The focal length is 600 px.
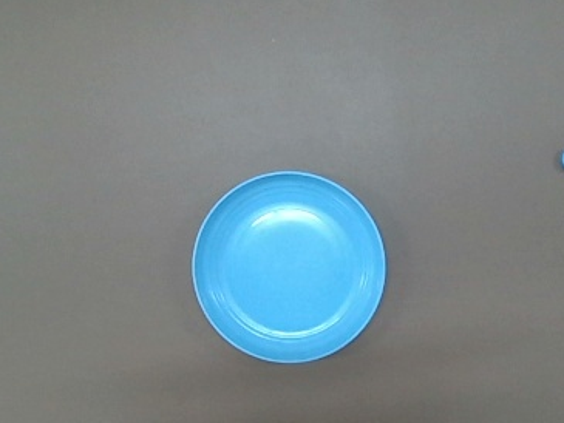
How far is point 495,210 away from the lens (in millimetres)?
622

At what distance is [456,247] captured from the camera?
62.4 cm

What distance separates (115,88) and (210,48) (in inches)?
4.28

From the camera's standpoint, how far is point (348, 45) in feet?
2.066

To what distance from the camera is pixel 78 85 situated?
64.3 centimetres

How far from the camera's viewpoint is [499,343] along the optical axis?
62.1cm

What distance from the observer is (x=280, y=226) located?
2.059 ft

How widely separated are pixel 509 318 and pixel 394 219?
0.527 ft

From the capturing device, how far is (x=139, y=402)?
640 millimetres

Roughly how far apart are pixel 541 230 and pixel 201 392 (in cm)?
40.0

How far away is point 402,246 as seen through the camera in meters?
0.627

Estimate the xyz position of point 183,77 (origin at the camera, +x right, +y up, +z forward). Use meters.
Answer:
(-0.102, 0.137, 0.638)

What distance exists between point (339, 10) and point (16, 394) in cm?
53.8

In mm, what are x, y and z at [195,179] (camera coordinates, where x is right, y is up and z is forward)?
(-91, 32, 637)

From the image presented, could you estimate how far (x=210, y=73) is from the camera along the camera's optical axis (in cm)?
63.6

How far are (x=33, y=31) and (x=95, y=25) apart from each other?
66 millimetres

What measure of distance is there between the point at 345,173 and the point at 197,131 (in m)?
0.161

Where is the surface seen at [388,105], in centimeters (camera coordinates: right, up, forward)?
(11.0, 10.8, 62.8)
